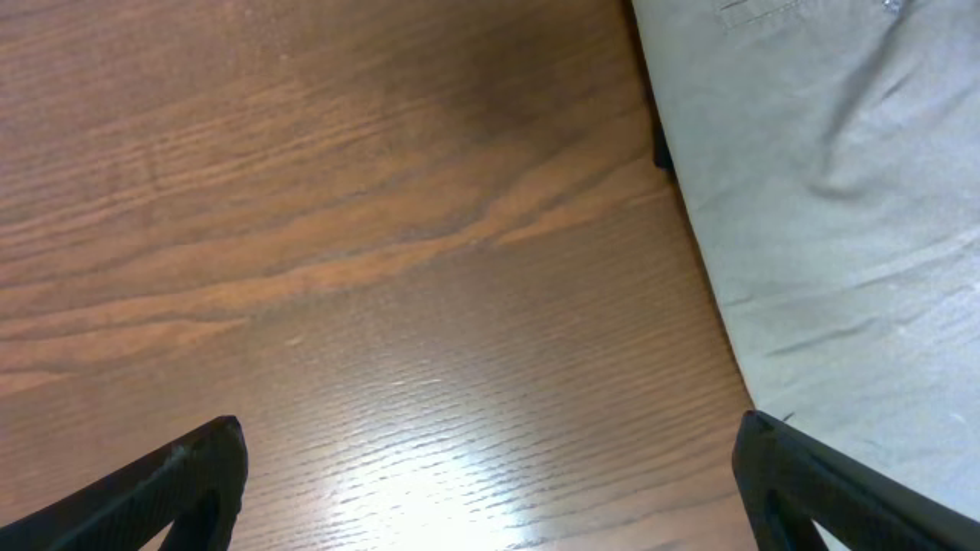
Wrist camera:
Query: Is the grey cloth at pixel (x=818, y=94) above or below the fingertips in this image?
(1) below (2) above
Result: 2
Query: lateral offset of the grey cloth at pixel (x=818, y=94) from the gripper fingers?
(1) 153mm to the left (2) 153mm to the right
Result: 2
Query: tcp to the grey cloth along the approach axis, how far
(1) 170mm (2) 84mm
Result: 1
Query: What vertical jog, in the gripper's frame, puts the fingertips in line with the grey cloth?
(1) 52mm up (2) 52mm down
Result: 1
